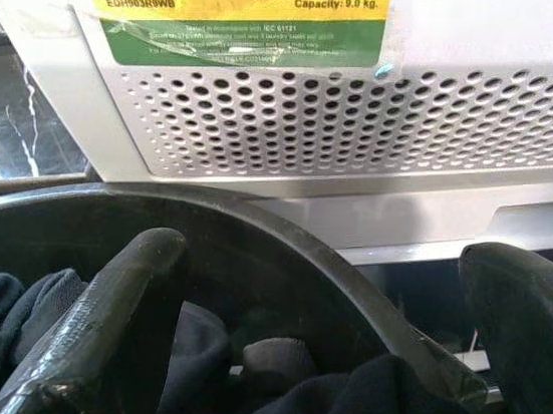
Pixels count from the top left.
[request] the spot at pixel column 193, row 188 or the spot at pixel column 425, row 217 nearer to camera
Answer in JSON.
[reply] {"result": "spot at pixel column 193, row 188"}
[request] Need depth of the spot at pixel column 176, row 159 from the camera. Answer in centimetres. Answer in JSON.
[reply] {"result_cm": 17.9}
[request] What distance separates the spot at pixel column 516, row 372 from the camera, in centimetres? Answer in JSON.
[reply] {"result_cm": 7.4}
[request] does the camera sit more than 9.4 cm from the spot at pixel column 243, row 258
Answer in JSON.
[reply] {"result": true}
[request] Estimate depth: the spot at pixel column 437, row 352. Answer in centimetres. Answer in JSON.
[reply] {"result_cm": 11.7}
